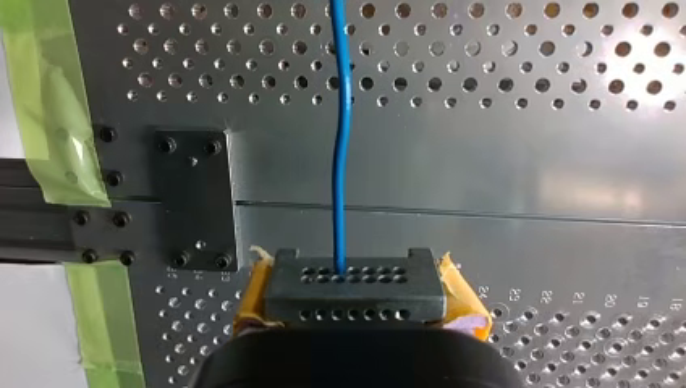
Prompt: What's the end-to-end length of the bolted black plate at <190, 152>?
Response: 9.8 cm

